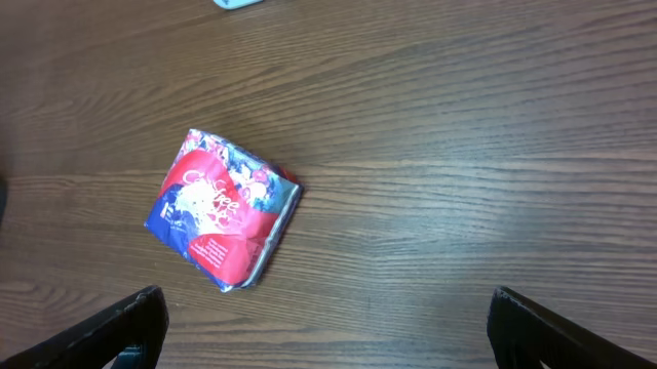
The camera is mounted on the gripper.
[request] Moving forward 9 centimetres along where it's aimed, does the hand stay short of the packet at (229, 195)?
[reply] Yes.
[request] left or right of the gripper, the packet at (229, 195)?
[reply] Left.
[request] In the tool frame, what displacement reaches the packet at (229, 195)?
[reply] Left: 9.1 centimetres, then down: 6.9 centimetres, then forward: 20.7 centimetres.
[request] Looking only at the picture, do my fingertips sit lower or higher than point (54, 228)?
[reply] Lower.
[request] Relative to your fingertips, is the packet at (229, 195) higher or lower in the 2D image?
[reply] Higher.
